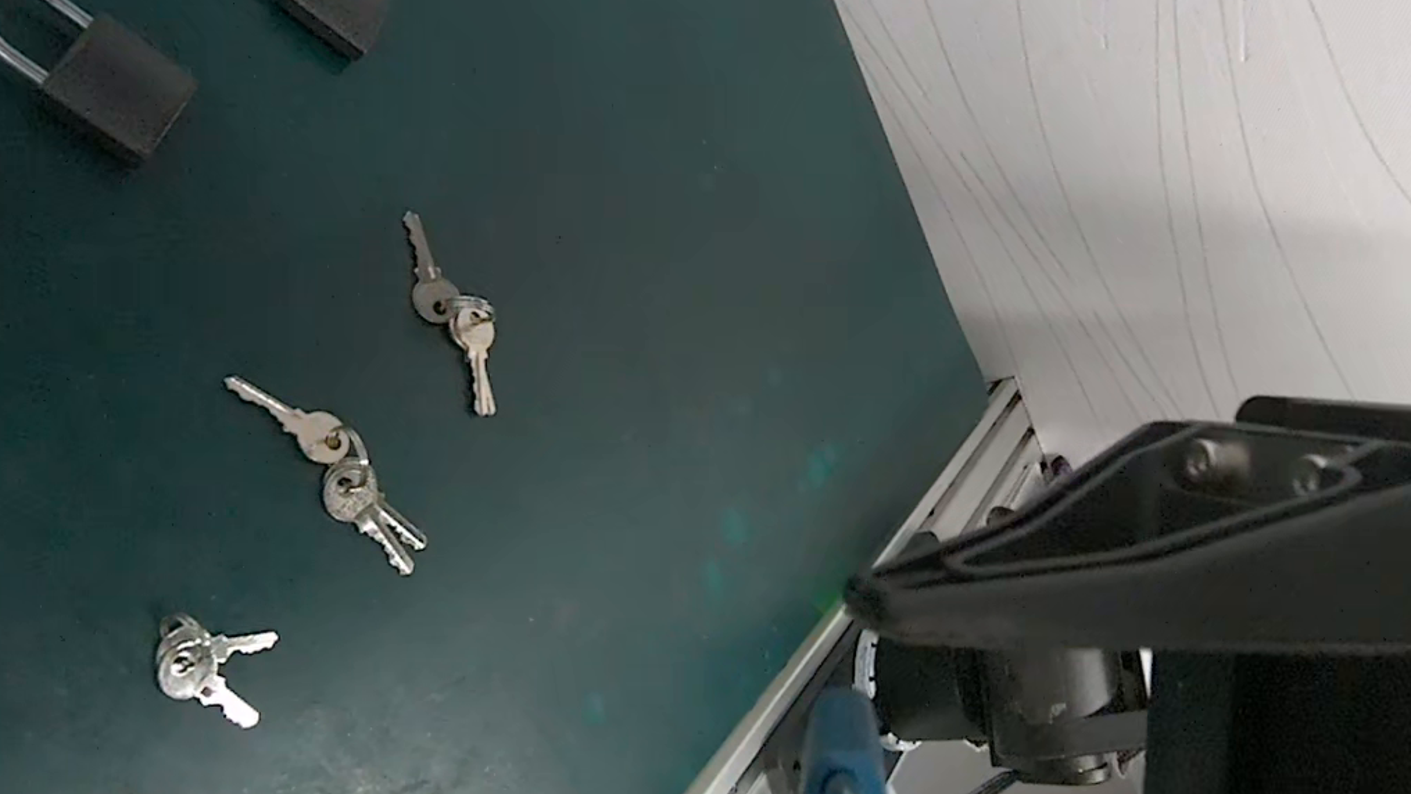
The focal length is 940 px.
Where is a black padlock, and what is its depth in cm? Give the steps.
Pixel: (113, 85)
Edges: (42, 99), (99, 17)
Span in the image = √((99 - 42)² + (99 - 17)²) = 100 px
Actual span ≈ 2.7 cm
Distance from the camera = focal length · actual span / span in the image = 940 · 2.7 / 100 = 25.4 cm
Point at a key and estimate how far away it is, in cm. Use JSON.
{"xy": [325, 437], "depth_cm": 30.2}
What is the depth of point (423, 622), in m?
0.316
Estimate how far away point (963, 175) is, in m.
0.712
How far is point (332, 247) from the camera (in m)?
0.319
